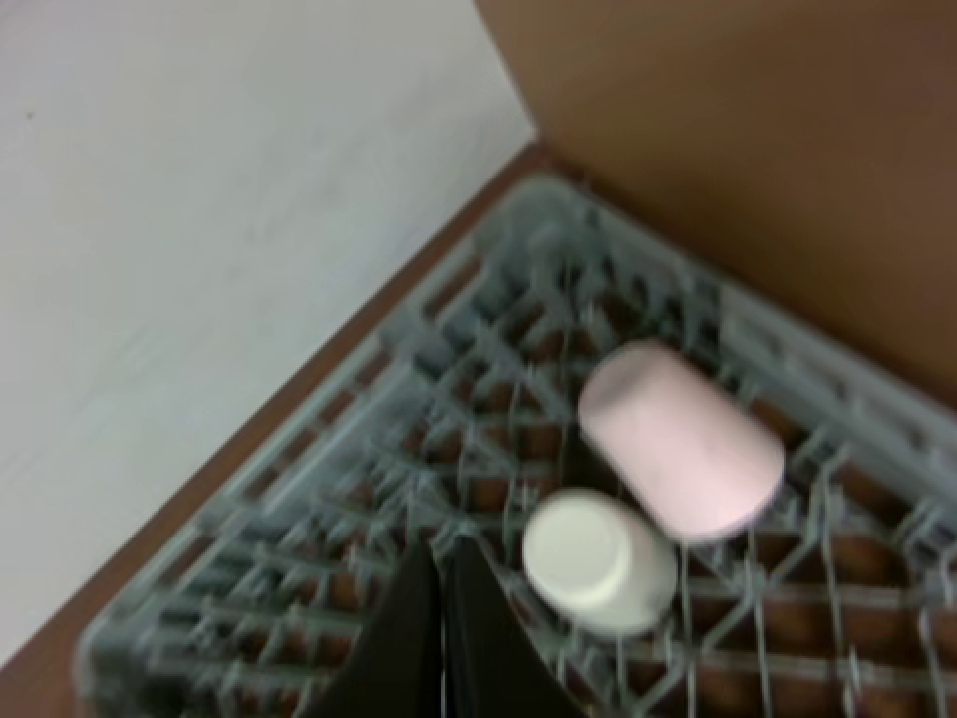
If this photo were mirrored horizontally, on which side of the gripper would the white cup seen at <601, 565> appear, right or left? Answer in JSON.
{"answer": "left"}
Rotating the picture 90 degrees counterclockwise, which would sit farther right, the pale pink cup seen at <694, 455> or the white cup seen at <601, 565>? Answer in JSON.
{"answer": "the white cup"}
